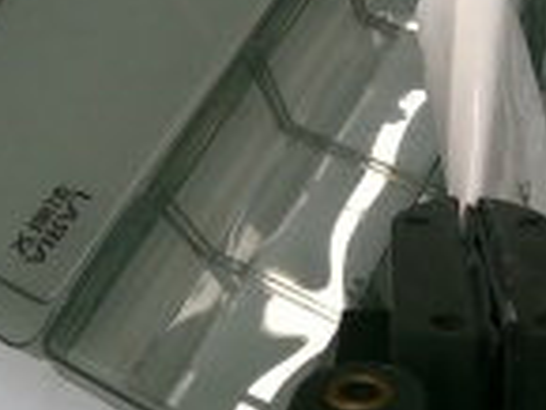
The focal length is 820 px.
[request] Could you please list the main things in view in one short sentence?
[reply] In view are a smoky grey plastic compartment box, a black gripper and a white, packet-like item held in its jaws.
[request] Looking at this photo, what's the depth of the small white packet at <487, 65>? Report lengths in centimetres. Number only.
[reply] 10.7
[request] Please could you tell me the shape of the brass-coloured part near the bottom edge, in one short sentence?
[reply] The brass-coloured part is round, like a ring.
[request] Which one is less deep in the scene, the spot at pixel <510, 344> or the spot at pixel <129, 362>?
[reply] spot at pixel <510, 344>
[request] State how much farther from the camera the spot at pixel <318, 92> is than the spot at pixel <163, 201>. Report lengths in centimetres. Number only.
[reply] 3.8
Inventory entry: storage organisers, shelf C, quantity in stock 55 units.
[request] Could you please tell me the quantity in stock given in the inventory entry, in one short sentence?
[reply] The quantity in stock is 55 units.
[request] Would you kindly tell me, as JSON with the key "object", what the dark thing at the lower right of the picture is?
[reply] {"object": "black gripper"}
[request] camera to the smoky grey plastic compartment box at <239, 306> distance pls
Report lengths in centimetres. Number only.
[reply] 24.3
